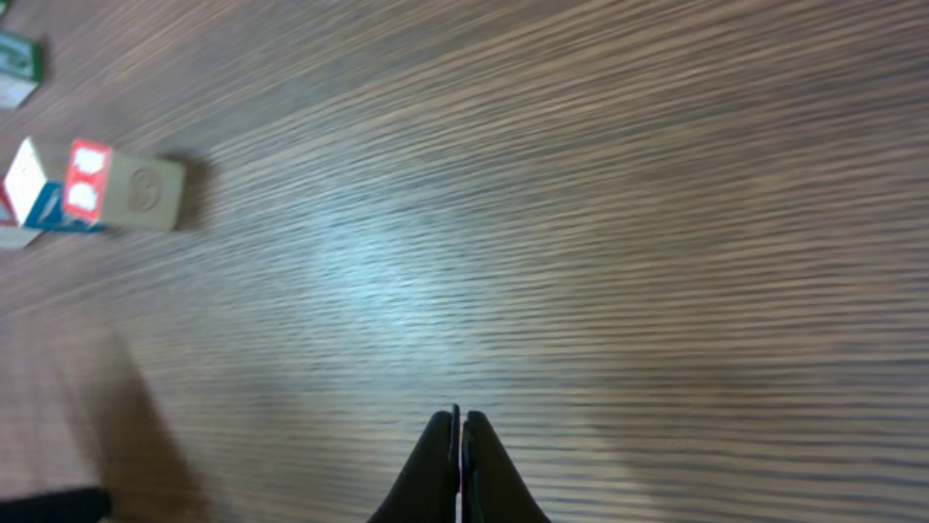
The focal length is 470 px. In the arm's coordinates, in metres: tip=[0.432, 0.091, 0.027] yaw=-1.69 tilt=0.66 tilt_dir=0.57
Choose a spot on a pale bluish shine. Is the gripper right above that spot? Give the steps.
Pale bluish shine: at (376, 276)
Going straight down, the gripper lands at: (521, 396)
Offset right in the image: about -0.050 m
Offset up in the image: about 0.033 m
Image right, in the arm's axes = (cos(yaw), sin(yaw)) = (cos(-1.69), sin(-1.69)) = (-0.119, -0.993)
Image up, in the arm's axes = (-sin(yaw), cos(yaw)) = (0.993, -0.119)
Move = offset right * image right + offset up * image up = -0.050 * (-0.119, -0.993) + 0.033 * (0.993, -0.119) = (0.039, 0.046) m
New position = tip + move = (0.432, 0.091) + (0.039, 0.046) = (0.471, 0.137) m
Distance to move = sqrt(0.039^2 + 0.046^2) = 0.060 m
Lined up (within 0.02 m)? 0.060 >= 0.02, so no
